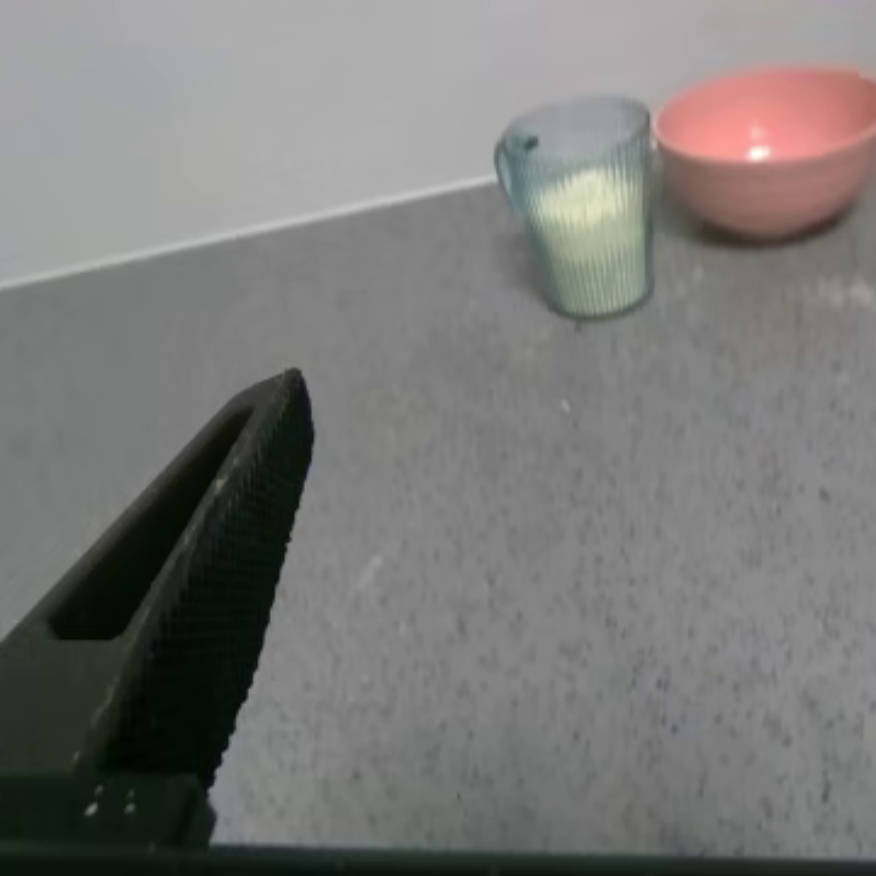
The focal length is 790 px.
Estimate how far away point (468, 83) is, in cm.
62.3
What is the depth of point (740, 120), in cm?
55.2
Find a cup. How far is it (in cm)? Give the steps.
Pixel: (585, 205)
Edges: (574, 100), (574, 317)
Size in the image = 317 - 100 = 217 px
Physical size: about 13.0 cm
Distance = focal length * physical size / size in the image = 790 * 13.0 / 217 = 47.3 cm
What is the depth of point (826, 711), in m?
0.283
